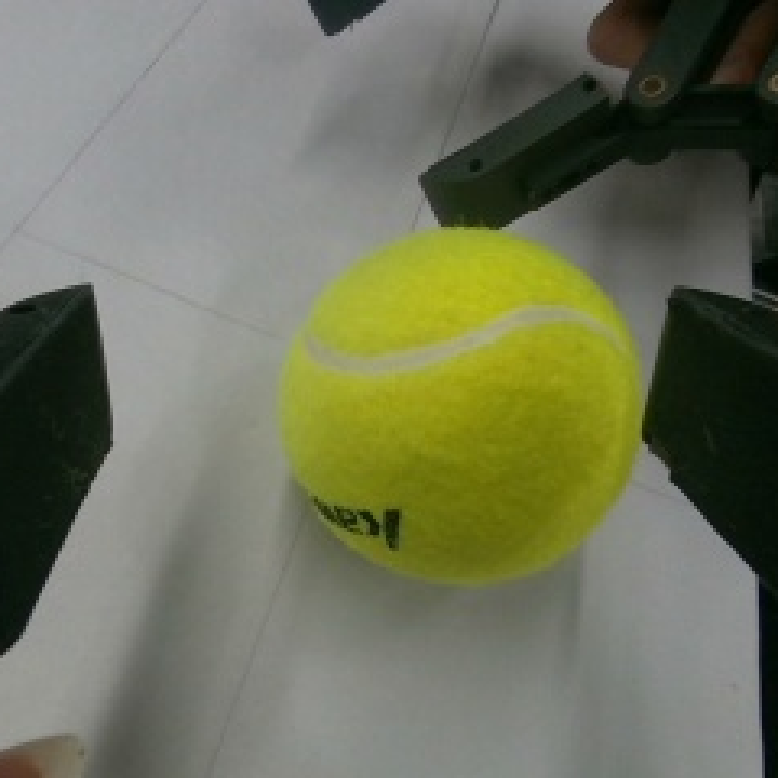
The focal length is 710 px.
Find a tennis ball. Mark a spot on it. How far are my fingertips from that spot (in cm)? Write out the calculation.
Where the fingertips would meet: pixel (364, 358), depth ~ 10.8 cm
Tennis ball: pixel (465, 403), depth ~ 10.4 cm
Forward = object depth - fingertip depth = 10.4 - 10.8 = -0.4 cm
Right of the fingertips ~ 1.5 cm
Down from the fingertips ~ 0.7 cm
Distance = sqrt(forward**2 + right**2 + down**2) = sqrt((-0.4)**2 + 1.5**2 + 0.7**2) = 1.7 cm
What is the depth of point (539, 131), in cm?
14.7
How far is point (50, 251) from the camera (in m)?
0.174
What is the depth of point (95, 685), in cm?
13.0
